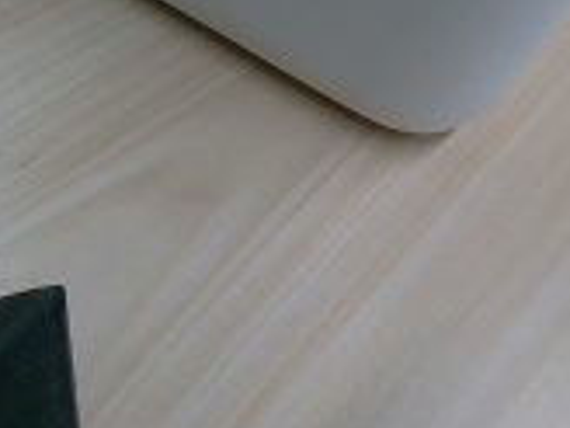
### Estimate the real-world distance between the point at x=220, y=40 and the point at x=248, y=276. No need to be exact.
around 0.09 meters

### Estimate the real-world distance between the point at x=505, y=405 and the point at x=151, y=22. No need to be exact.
around 0.16 meters

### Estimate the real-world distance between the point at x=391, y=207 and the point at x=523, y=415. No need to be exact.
around 0.07 meters

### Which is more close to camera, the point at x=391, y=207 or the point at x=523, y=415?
the point at x=523, y=415

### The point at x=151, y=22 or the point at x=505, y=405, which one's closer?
the point at x=505, y=405

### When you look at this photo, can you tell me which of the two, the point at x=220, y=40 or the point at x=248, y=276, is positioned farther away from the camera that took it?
the point at x=220, y=40

